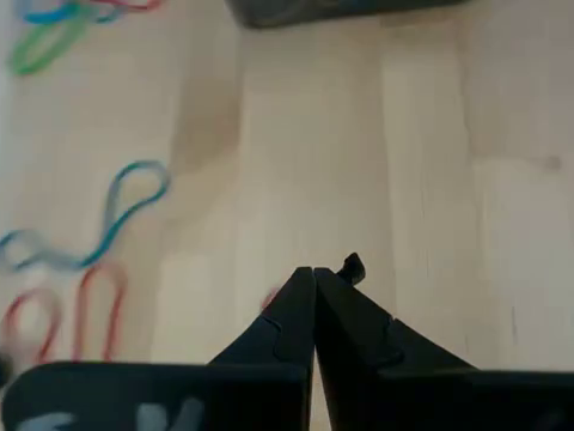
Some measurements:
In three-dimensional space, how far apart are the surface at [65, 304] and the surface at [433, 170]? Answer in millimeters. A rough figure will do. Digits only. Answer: 240
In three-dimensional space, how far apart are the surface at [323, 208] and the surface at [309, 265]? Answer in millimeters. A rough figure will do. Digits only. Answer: 35
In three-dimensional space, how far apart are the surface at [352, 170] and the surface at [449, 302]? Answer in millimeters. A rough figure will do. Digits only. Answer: 92
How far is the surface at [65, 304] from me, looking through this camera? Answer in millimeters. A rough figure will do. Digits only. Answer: 233
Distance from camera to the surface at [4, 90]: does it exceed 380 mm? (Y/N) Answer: N.
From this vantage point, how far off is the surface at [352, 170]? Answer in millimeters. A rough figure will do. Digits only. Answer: 239
